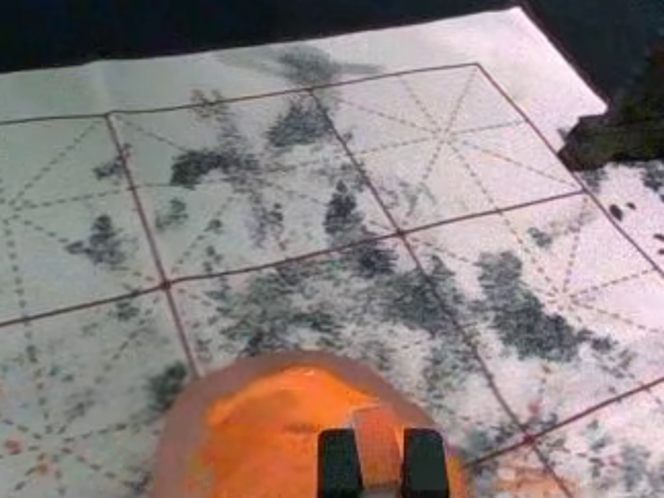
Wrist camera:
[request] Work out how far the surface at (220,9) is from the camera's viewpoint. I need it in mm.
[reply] 425
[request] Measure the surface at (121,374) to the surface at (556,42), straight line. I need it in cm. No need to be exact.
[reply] 31
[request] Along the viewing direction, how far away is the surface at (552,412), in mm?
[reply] 283
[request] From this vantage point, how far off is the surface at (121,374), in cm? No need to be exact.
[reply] 27
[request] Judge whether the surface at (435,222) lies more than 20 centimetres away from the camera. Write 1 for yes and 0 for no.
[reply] 1
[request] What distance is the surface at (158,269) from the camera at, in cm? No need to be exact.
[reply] 30
